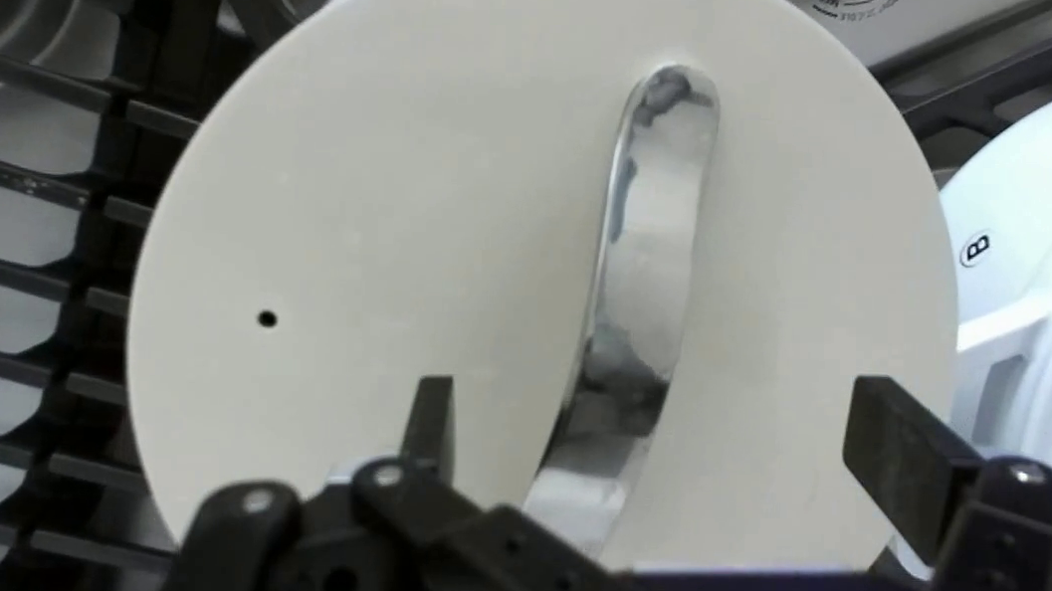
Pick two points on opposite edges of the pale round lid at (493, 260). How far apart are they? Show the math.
True span ~ 18.8 cm
Endpoints: (143, 256), (952, 266)
Span in the image = sqrt((952 - 143)**2 + (266 - 256)**2) = 809 px
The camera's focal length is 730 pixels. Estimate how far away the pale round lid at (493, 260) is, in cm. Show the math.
Distance = focal length * true span / span in the image = 730 * 18.8 / 809 = 17.0 cm
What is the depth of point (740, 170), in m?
0.165
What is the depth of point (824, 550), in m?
0.195
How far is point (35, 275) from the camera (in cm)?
26.3
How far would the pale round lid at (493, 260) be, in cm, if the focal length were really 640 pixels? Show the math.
Distance = focal length * true span / span in the image = 640 * 18.8 / 809 = 14.9 cm
